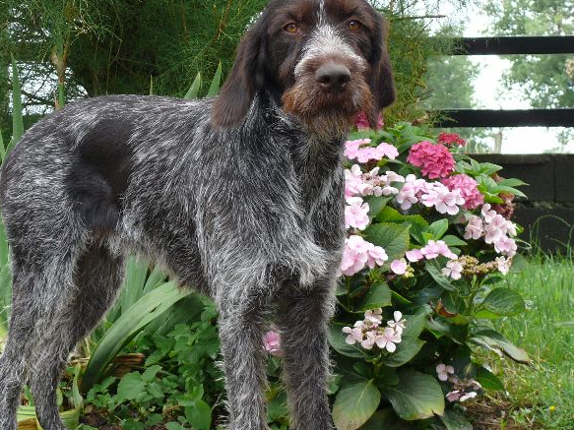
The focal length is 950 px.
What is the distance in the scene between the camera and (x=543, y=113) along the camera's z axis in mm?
10439

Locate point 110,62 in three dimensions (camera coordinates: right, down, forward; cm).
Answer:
(-114, -99, 604)

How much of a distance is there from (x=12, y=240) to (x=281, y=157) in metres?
1.33

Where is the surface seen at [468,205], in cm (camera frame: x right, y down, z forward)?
(84, -5, 449)

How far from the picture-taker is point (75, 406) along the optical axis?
429 cm

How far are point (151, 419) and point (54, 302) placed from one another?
78 centimetres

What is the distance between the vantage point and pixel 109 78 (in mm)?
6227

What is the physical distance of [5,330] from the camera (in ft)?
14.8

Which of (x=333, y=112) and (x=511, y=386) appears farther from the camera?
(x=511, y=386)

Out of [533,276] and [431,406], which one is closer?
[431,406]

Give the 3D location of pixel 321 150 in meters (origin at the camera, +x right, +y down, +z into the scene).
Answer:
(0.11, -0.22, 3.19)

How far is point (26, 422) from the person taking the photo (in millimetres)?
3901

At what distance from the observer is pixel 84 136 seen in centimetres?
380

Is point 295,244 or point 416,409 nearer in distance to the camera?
point 295,244

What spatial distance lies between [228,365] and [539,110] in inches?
315

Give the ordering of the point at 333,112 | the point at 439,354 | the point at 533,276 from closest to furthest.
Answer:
the point at 333,112 < the point at 439,354 < the point at 533,276

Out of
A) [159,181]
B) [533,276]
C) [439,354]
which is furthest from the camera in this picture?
[533,276]

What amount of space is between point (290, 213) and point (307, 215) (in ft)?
0.23

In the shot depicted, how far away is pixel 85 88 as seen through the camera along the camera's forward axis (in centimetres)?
634

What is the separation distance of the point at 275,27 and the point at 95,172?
3.63ft

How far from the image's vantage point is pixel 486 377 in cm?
442

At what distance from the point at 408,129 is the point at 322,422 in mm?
2003

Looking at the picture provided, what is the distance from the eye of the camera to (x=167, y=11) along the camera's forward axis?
5.86m
